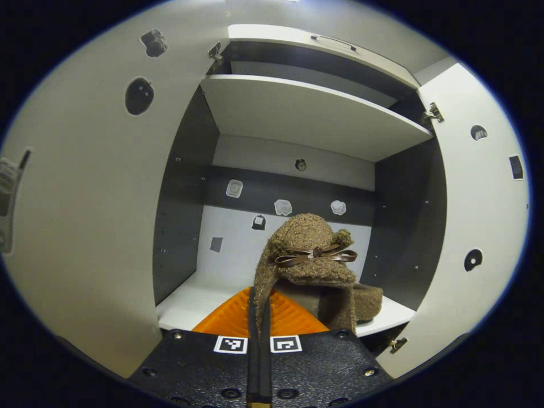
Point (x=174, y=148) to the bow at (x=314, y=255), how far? 24.4cm
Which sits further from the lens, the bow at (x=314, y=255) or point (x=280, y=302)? The bow at (x=314, y=255)
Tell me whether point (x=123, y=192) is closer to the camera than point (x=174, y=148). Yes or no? Yes
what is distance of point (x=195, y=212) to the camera 39.4cm
